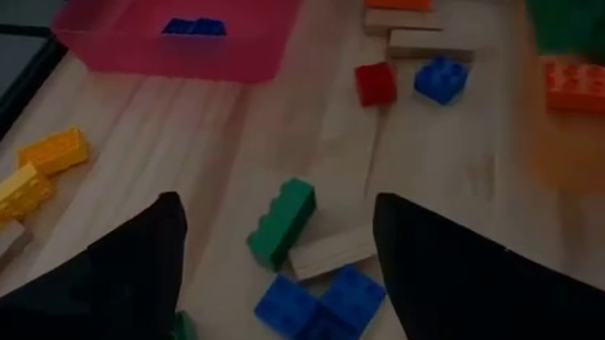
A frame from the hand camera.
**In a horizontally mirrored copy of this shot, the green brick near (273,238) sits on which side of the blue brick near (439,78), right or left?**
Right

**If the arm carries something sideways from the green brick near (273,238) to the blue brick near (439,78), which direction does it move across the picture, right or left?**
Right

